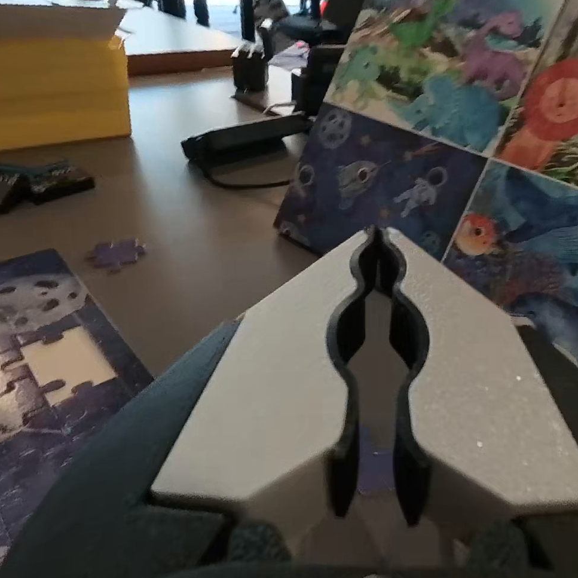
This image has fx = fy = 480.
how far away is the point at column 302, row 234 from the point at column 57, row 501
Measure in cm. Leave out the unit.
32.1
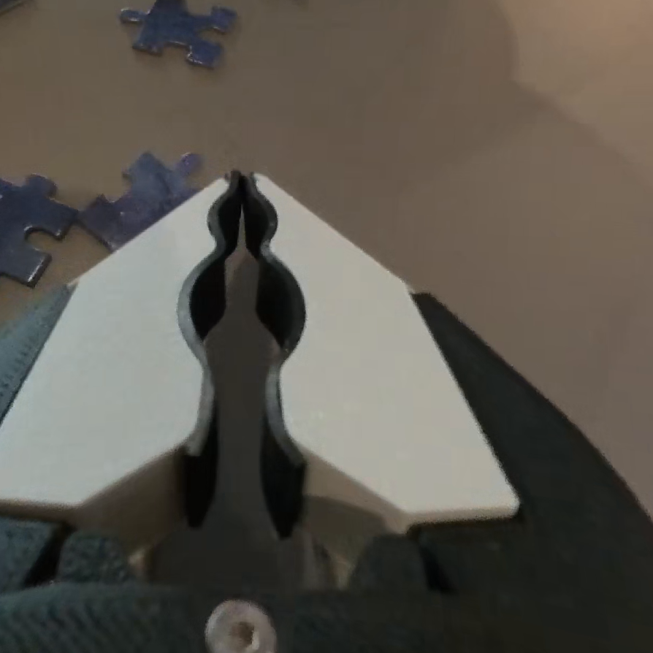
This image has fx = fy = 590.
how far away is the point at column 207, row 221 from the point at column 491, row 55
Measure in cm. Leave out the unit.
14.8
